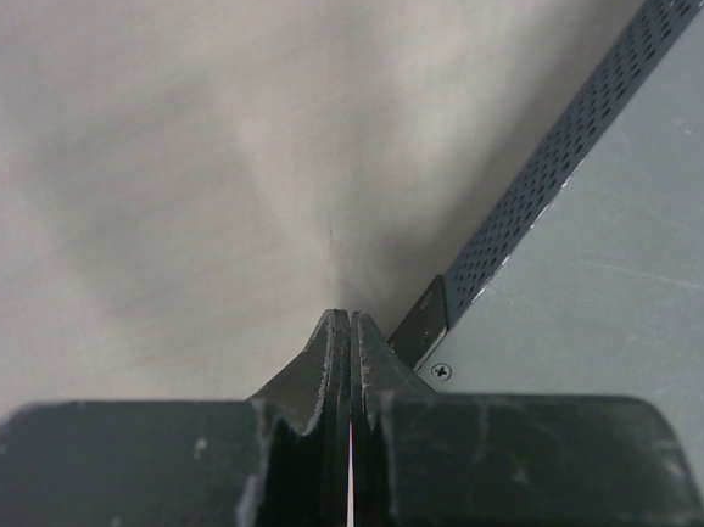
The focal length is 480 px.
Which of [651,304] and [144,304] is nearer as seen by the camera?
[651,304]

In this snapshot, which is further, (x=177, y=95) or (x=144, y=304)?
(x=144, y=304)

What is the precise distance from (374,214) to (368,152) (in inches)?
0.83

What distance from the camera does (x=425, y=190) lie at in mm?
160

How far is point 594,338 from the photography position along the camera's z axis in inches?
5.25

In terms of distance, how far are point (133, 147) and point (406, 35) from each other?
10.1cm

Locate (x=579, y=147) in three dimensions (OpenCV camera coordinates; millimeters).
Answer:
(62, -31, 128)

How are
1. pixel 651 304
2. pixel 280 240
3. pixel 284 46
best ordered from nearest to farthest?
pixel 651 304 < pixel 284 46 < pixel 280 240

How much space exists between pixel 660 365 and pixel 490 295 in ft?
0.180

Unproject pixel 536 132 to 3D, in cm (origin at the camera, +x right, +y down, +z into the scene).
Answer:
(5.8, -4.2, 15.0)

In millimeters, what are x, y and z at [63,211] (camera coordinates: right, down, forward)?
(-108, -20, 180)

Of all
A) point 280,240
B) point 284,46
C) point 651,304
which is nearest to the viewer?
point 651,304

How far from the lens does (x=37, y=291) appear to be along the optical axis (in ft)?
0.636

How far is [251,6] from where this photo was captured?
149mm

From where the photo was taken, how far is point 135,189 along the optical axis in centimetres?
17.4

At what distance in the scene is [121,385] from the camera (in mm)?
204

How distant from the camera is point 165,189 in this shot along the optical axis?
172mm

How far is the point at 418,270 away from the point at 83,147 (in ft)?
0.418

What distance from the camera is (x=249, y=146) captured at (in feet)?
0.535

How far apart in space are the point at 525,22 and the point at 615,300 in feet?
0.280

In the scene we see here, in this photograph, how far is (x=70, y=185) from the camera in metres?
0.177
